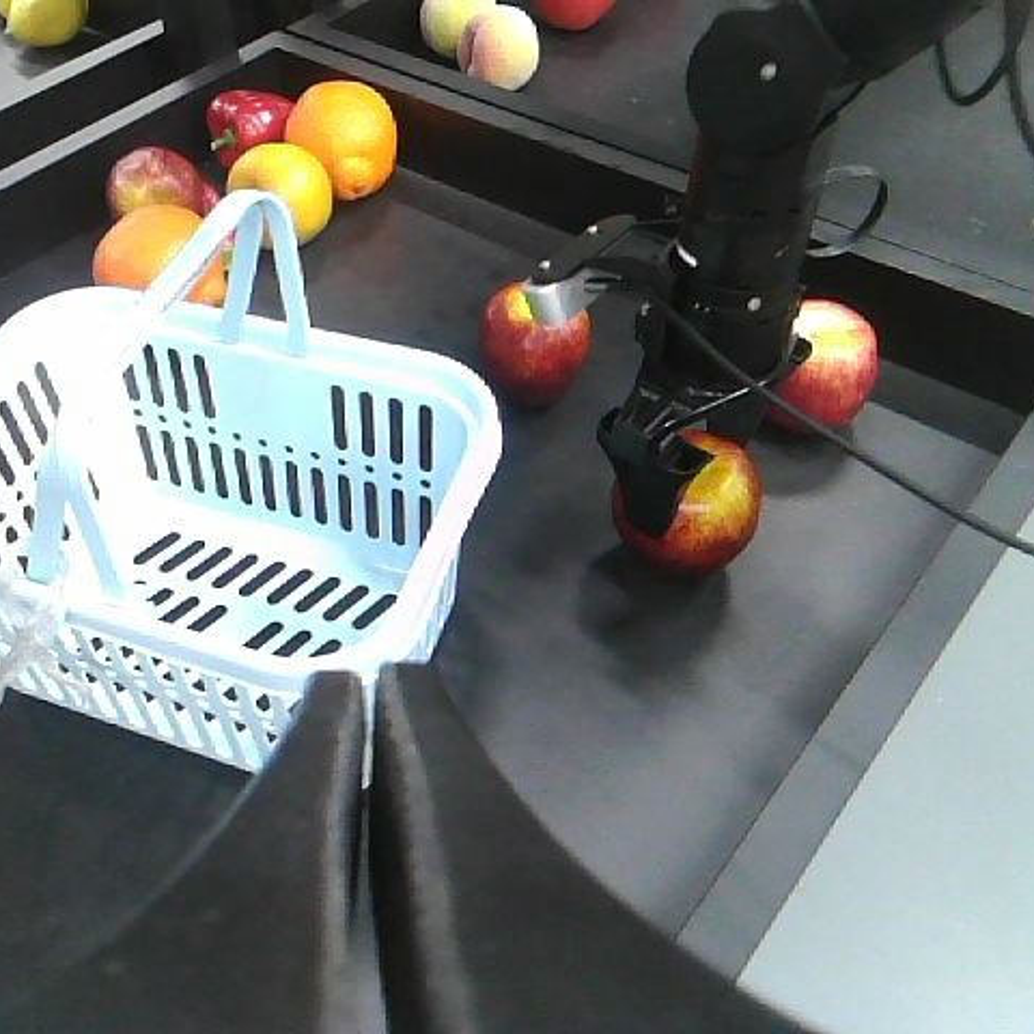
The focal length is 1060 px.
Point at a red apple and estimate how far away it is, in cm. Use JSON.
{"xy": [533, 360], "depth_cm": 65.9}
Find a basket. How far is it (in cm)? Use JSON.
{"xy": [179, 507], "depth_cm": 66.2}
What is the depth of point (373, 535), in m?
0.621
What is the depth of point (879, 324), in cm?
70.9
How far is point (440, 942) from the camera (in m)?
0.067
